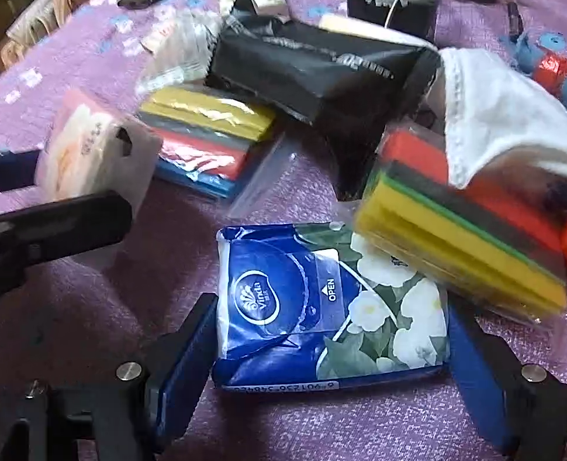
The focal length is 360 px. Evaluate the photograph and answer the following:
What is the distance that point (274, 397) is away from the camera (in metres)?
0.115

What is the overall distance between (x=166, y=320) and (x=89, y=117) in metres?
0.084

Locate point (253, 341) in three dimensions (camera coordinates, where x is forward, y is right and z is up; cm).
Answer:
(10.4, -0.9, -3.3)

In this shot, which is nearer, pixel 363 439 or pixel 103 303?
pixel 363 439

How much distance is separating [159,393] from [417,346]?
0.072m

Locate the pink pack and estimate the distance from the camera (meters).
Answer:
[88, 145], 0.111 meters

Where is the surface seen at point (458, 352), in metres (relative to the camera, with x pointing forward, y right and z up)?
(0.091, 0.050, -0.037)

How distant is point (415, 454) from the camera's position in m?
0.095

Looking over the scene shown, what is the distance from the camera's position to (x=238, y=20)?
16.3 cm

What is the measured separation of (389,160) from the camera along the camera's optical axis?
0.104m

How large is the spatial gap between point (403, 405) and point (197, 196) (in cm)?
12.7

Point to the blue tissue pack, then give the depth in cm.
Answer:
(330, 305), 10.6 cm

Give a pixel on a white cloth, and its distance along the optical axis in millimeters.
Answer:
(520, 118), 91 millimeters

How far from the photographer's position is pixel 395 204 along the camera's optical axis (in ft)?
0.318

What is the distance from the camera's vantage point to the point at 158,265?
15.1 centimetres

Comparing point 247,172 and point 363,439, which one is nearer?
point 363,439

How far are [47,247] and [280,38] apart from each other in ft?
0.425

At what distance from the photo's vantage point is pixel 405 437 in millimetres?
100

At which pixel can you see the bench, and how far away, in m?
(334,454), 0.101 m

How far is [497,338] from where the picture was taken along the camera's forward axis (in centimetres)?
8.3

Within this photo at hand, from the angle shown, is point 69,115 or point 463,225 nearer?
point 463,225
